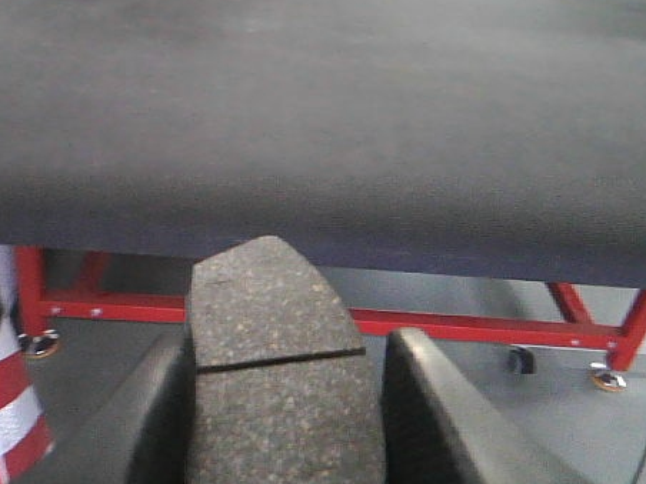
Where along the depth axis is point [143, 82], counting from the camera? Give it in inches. 31.7
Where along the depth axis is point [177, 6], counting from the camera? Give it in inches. 41.2
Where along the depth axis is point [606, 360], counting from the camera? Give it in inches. 65.9
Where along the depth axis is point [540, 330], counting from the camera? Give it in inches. 63.4
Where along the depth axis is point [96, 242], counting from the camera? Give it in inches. 25.7
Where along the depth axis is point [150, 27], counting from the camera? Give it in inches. 37.5
